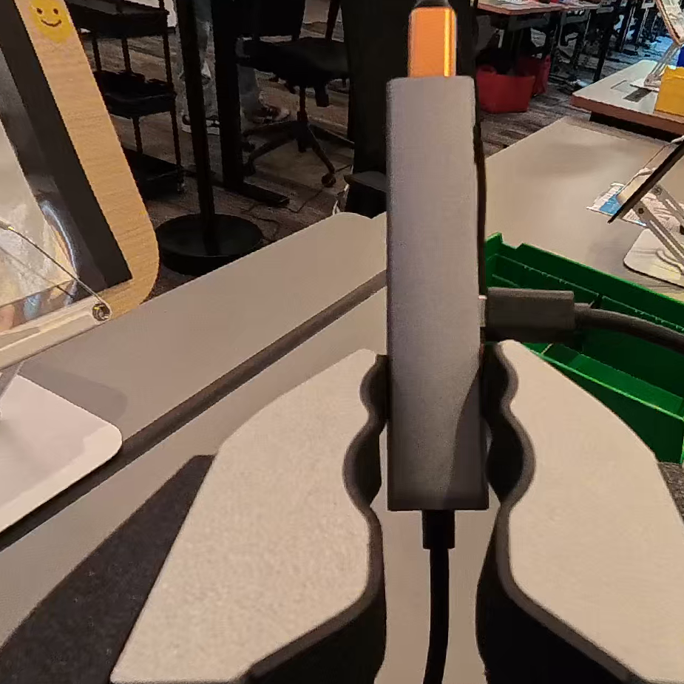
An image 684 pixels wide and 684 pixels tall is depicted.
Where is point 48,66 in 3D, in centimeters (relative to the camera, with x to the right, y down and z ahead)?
(-17.6, -17.0, 43.1)

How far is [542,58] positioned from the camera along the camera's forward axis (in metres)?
5.00

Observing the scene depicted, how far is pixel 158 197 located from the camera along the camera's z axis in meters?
2.79

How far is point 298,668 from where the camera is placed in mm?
64

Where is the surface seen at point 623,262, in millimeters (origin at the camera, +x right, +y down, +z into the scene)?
(497, -138, 981)

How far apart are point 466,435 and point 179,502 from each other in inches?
2.44

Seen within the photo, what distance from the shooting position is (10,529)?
1.499 feet

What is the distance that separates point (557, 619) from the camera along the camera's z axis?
0.06 m

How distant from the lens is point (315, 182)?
121.15 inches

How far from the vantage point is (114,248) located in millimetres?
462

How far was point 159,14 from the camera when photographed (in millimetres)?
2419

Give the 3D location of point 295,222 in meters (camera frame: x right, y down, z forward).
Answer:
(-0.159, -0.497, 2.669)

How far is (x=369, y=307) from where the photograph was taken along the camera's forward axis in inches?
29.09
